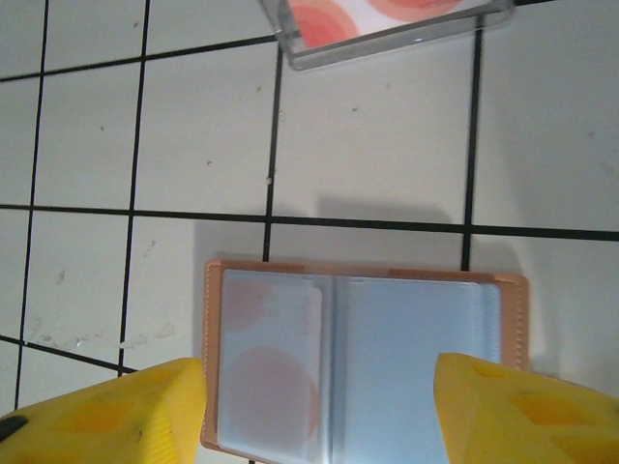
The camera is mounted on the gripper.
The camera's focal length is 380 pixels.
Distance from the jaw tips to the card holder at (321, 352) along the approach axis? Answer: I'd say 2.8 in.
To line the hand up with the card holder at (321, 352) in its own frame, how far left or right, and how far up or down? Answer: Go 0.1 in right and 2.3 in down.
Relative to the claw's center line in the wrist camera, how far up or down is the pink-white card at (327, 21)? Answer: You need 3.3 in up.
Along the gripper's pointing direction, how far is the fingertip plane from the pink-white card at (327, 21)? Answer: Around 5.3 in to go.
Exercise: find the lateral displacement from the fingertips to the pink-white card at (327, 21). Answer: It comes to 0.2 in right.
